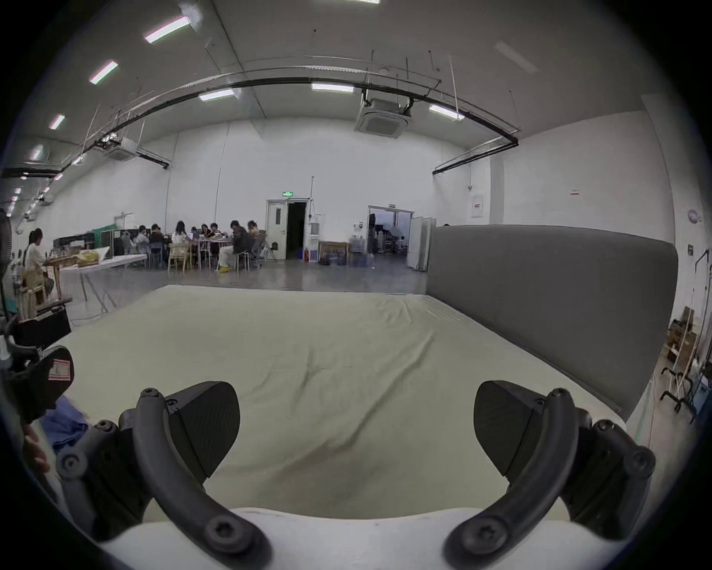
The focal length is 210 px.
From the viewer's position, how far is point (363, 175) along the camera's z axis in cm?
684.5

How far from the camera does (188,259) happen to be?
435.6 centimetres

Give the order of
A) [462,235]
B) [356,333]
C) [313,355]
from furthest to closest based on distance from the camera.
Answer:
[462,235]
[356,333]
[313,355]

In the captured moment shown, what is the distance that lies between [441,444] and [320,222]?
7.231 metres

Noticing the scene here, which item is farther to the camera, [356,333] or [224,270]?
[224,270]

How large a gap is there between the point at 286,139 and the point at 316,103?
1678 mm

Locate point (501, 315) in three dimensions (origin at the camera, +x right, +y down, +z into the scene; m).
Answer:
(0.666, 0.135, 0.812)

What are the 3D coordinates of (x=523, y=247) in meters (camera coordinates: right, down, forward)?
(0.698, -0.157, 0.691)

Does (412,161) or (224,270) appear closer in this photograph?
(224,270)

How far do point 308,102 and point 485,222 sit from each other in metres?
7.483

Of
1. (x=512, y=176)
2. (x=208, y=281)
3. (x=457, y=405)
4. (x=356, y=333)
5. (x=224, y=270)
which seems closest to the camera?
(x=457, y=405)

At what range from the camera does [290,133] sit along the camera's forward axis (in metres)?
6.030

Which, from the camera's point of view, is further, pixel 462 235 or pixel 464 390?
pixel 462 235

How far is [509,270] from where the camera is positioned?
30.40 inches

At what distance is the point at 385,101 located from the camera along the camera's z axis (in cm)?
297.0

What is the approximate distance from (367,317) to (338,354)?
36.9 cm

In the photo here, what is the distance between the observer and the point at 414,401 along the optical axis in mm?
443

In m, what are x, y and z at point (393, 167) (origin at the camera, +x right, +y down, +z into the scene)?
(1.377, -4.331, 6.917)

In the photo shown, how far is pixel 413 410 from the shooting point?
41.3cm

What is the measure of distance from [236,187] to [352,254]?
15.718 feet

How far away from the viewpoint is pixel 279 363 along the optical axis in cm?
55.6

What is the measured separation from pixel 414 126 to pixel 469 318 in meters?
8.153

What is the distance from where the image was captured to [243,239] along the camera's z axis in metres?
4.479
